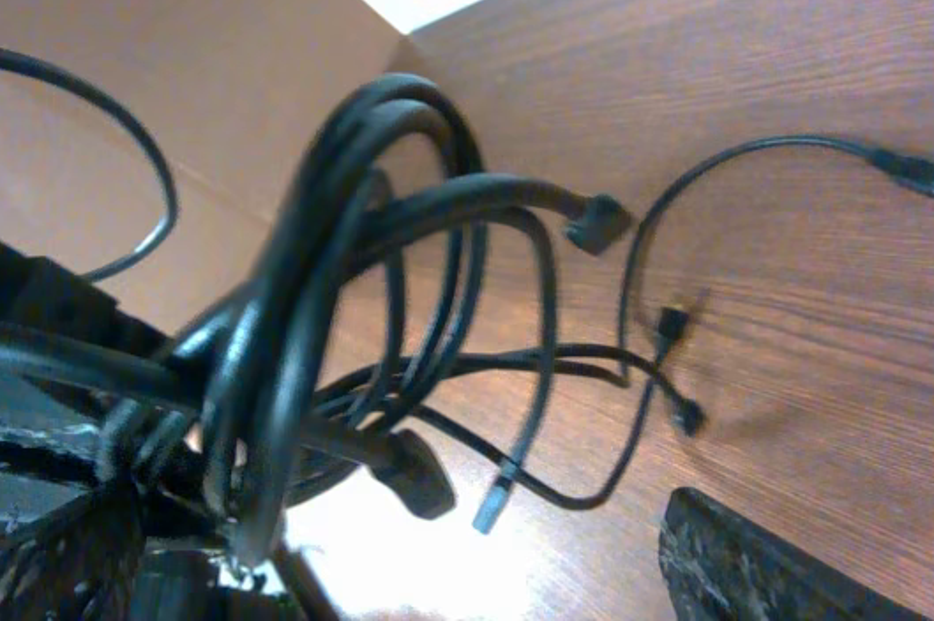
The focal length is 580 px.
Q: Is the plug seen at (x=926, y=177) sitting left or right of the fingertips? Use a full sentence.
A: Aligning the TCP with the plug seen at (x=926, y=177) requires a shift to the right.
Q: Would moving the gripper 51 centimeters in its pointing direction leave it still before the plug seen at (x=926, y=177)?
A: No.
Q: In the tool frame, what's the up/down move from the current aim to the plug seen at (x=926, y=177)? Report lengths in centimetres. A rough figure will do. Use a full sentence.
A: The up/down move of the end effector in its own frame that lines it up with the plug seen at (x=926, y=177) is 1 centimeter up.
